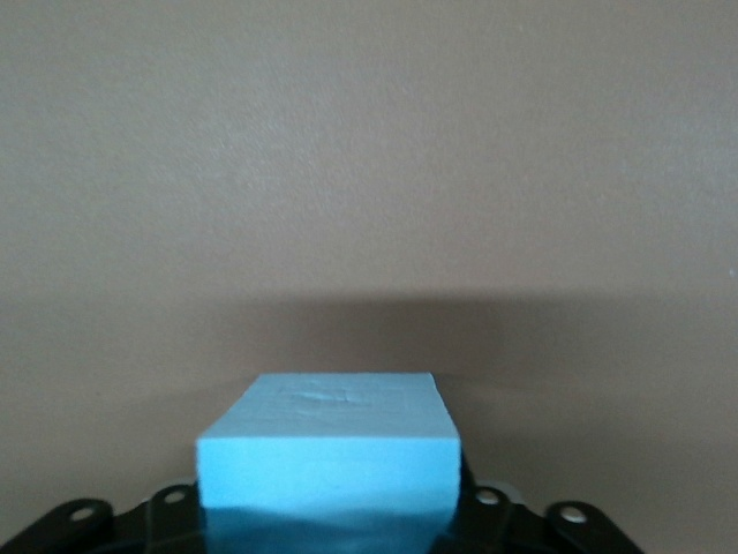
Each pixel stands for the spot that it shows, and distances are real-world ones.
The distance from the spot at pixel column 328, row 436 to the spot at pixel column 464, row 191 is 9 centimeters.
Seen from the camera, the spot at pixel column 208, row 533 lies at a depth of 11 centimeters.
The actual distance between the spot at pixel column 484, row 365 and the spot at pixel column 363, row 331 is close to 4 centimeters.
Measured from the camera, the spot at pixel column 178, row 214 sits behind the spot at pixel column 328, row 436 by 4 centimeters.
